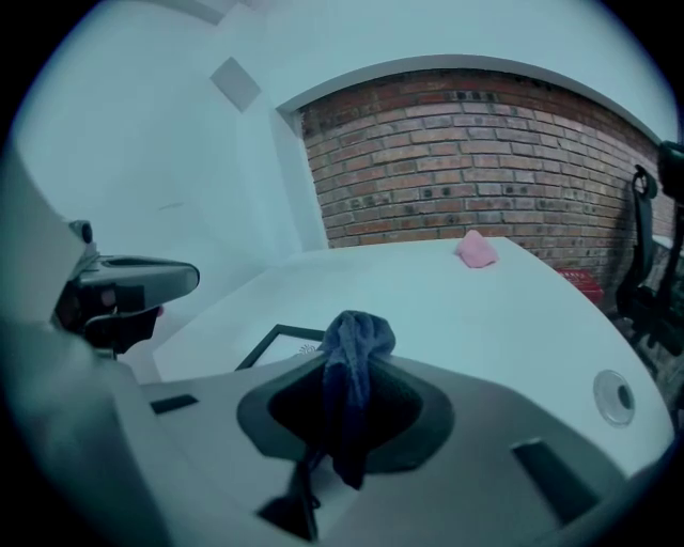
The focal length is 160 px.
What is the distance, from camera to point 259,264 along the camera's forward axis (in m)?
0.625

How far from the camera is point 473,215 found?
0.570 metres

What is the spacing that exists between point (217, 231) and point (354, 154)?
0.630 m

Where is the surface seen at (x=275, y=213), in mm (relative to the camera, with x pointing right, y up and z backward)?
(-313, 256, -629)

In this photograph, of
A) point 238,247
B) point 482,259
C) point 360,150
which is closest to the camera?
point 482,259

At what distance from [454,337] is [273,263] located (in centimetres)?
72.2

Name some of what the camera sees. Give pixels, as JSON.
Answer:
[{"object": "blue cloth", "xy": [353, 375]}]

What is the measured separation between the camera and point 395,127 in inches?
20.40

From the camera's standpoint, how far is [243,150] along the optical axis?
0.516m

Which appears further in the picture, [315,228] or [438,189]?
[315,228]

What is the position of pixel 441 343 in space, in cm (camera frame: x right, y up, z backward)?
(10.5, -7.9, -15.9)

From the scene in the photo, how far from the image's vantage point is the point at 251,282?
46.5 cm

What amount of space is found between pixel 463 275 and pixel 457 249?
0.109m

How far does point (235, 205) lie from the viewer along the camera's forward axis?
20.42 inches

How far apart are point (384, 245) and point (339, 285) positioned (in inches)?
10.62

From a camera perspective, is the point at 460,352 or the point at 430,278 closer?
the point at 460,352

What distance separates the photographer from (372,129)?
0.549m

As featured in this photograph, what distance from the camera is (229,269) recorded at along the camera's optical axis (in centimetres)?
50.1
